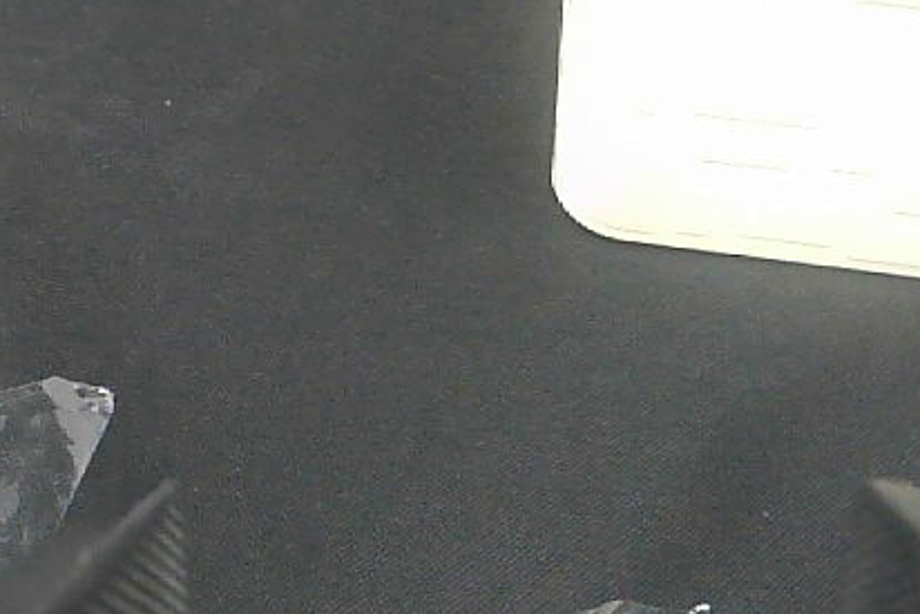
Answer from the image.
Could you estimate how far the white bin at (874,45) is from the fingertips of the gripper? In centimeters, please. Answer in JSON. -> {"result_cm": 29.2}
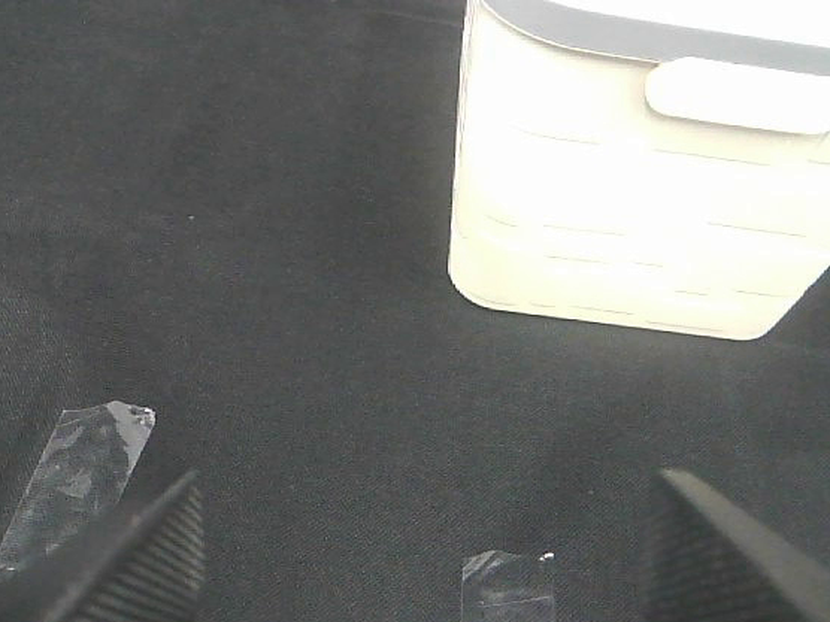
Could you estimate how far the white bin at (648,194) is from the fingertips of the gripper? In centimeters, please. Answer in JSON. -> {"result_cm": 29.7}
